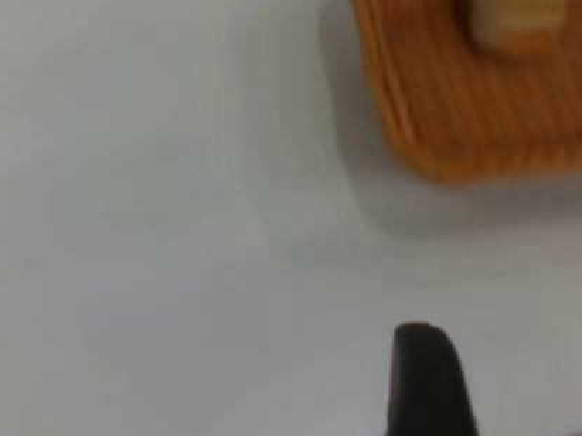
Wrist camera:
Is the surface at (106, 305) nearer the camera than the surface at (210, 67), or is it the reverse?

the surface at (106, 305)

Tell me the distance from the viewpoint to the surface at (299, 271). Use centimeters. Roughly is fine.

51cm

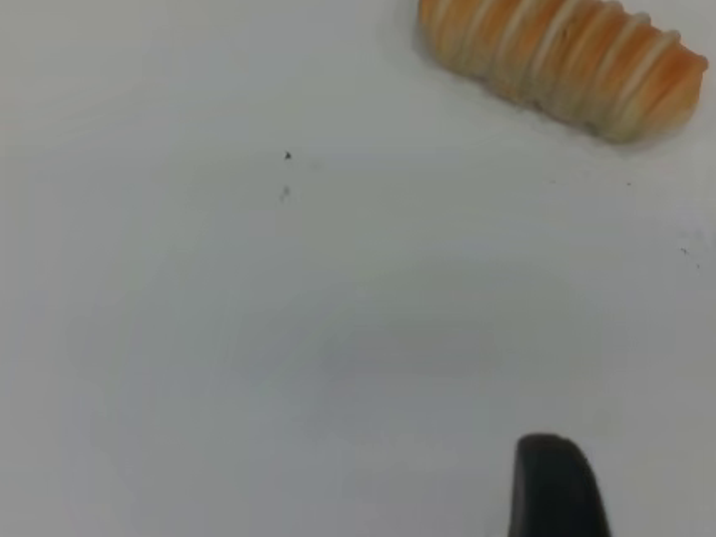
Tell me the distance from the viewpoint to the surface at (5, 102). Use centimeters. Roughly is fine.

51cm

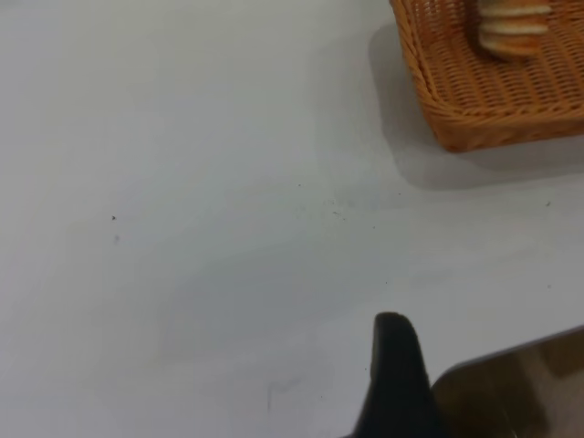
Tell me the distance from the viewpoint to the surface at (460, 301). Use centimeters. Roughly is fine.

41cm

